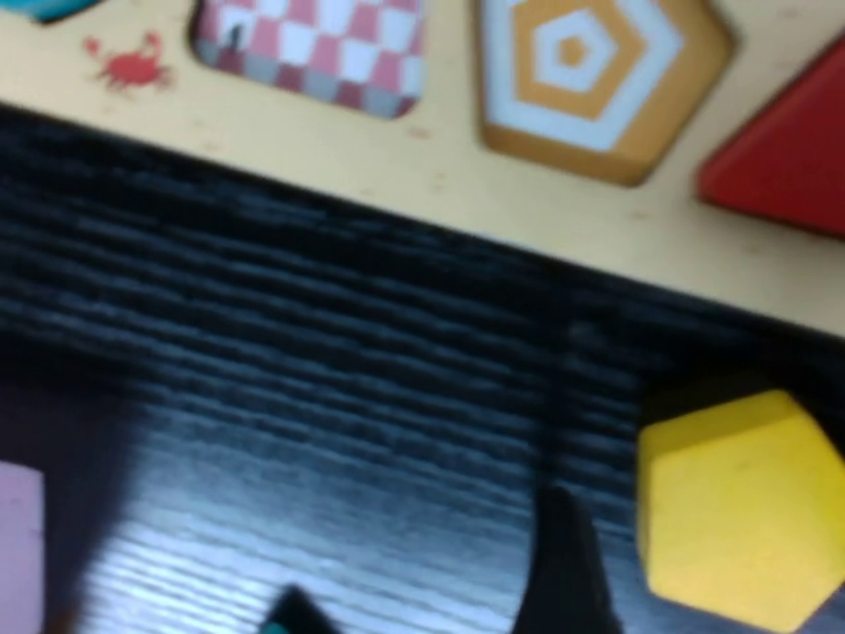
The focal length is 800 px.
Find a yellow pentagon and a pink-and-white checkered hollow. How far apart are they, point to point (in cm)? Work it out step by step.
Yellow pentagon: at (600, 112), depth: about 9.3 cm
Pink-and-white checkered hollow: at (350, 53), depth: about 9.3 cm
Difference in the image plane: about 3.0 cm
Depth difference = 9.3 - 9.3 = 0.0 cm
Total distance = sqrt(difference in the image plane^2 + depth difference^2) = sqrt(3.0^2 + 0.0^2) = 3.0 cm
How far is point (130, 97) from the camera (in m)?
0.094
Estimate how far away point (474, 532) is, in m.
0.124
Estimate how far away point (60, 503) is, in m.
0.138
